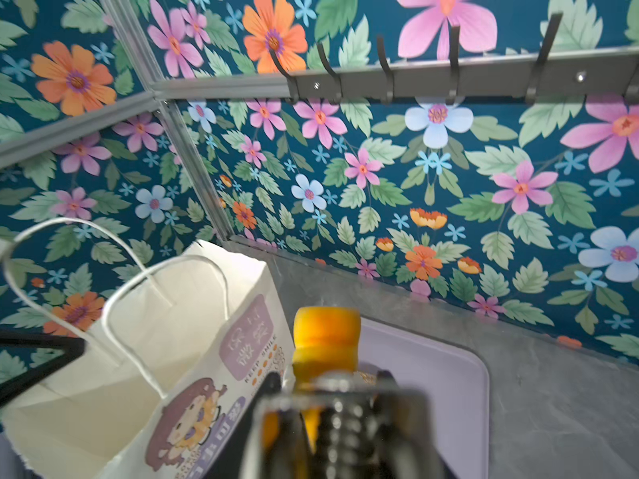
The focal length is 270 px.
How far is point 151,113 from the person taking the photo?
626mm

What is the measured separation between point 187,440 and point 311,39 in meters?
0.481

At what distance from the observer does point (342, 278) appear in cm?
63.0

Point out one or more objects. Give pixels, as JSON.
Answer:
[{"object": "blocky orange loaf", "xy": [325, 336]}]

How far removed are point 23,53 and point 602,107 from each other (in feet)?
2.701

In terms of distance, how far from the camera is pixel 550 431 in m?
0.367

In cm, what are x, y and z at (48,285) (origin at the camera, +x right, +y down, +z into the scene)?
(-53.4, 8.4, 54.9)

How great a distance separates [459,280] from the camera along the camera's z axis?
506 mm

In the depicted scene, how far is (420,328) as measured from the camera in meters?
0.506

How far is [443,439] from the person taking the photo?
0.382 metres

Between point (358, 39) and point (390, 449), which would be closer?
point (390, 449)

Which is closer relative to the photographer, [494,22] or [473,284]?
[494,22]

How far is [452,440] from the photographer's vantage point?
14.94 inches

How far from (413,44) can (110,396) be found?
0.517 meters

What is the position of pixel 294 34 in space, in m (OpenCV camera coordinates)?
(-0.037, -0.284, 0.388)

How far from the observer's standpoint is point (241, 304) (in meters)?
0.305

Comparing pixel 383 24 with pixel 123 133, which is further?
pixel 123 133

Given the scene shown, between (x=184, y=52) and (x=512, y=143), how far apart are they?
585 mm
